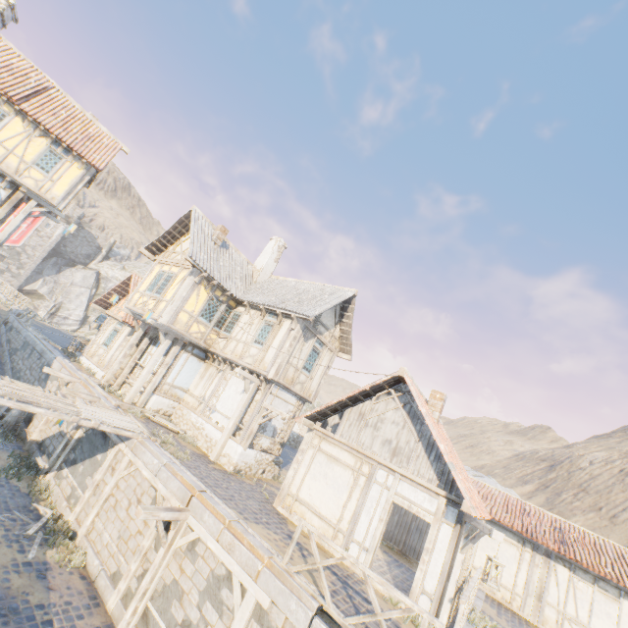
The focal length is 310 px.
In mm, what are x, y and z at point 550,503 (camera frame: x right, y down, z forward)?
(35447, 28401, 46969)

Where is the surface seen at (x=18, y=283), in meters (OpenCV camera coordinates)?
(-39.78, -4.16, 42.22)

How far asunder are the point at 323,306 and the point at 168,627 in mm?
11338

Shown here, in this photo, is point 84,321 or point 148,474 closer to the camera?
point 148,474

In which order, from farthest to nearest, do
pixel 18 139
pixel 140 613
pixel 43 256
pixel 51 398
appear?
pixel 43 256, pixel 18 139, pixel 51 398, pixel 140 613

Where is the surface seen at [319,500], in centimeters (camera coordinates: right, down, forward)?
(18, 631, 1059)

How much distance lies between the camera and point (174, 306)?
1441 centimetres

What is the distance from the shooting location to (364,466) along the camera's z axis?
34.4 feet

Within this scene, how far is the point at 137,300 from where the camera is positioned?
15953mm

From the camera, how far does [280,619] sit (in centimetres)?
639

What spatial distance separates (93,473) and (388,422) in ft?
34.5

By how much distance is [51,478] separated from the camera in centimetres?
1191

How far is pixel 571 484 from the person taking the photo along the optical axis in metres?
50.6

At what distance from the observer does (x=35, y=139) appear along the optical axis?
15.9 metres

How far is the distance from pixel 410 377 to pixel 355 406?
2.27 meters

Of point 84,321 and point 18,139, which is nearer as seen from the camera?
point 18,139

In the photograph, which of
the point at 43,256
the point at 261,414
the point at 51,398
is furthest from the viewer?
the point at 43,256

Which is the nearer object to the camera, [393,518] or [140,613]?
[140,613]

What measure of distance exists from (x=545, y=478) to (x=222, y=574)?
68457 mm

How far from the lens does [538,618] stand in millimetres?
13078

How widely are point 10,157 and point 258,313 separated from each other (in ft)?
46.8

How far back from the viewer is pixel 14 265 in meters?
41.6

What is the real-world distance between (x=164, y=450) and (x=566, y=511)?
56732mm
